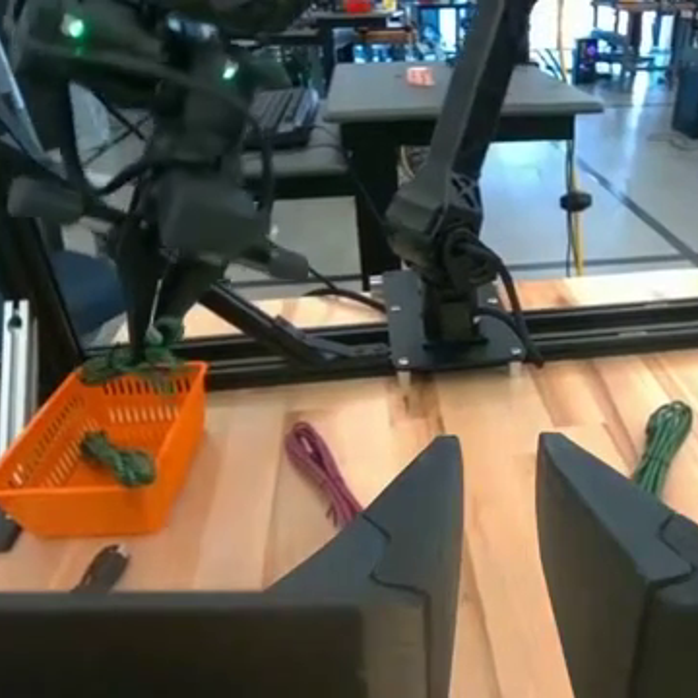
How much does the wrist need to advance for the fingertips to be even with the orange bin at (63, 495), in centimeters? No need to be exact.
25 cm

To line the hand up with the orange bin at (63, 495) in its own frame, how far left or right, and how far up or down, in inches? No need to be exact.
left 10 in, then down 7 in

